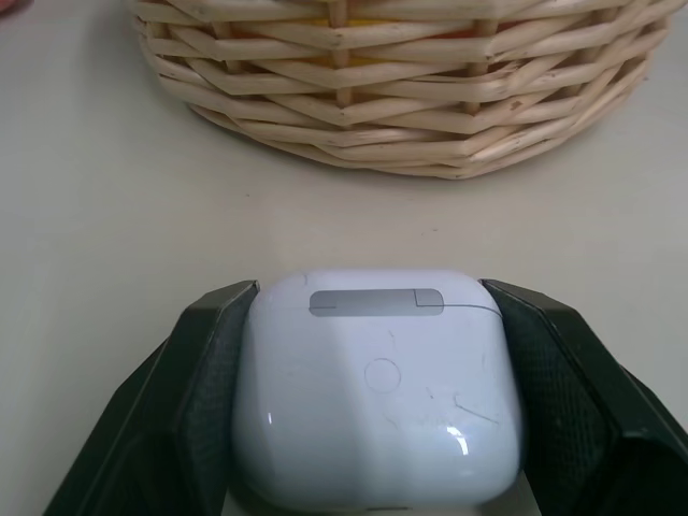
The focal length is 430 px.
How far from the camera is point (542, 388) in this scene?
0.07 metres

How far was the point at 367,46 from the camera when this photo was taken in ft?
0.33

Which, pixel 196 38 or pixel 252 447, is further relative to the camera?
pixel 196 38

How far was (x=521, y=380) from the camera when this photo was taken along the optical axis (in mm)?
78

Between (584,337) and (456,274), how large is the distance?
28 mm

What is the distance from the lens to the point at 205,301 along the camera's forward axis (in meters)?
0.08

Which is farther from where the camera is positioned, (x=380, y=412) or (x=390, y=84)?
(x=390, y=84)

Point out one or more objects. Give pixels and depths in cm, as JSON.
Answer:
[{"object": "small white case", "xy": [376, 387], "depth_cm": 7.2}]

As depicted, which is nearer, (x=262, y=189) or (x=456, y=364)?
(x=456, y=364)

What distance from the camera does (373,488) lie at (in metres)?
0.07

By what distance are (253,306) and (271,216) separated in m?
0.04

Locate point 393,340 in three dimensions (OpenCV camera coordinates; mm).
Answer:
(10, 15, 77)

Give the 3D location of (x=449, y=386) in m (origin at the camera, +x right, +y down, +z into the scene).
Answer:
(0.019, 0.022, 0.073)

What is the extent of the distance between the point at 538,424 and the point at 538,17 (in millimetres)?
86

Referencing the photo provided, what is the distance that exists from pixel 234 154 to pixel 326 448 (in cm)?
10.2

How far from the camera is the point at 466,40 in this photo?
96 millimetres

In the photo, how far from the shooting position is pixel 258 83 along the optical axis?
4.65 inches

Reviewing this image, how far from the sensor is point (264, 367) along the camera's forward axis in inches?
2.98
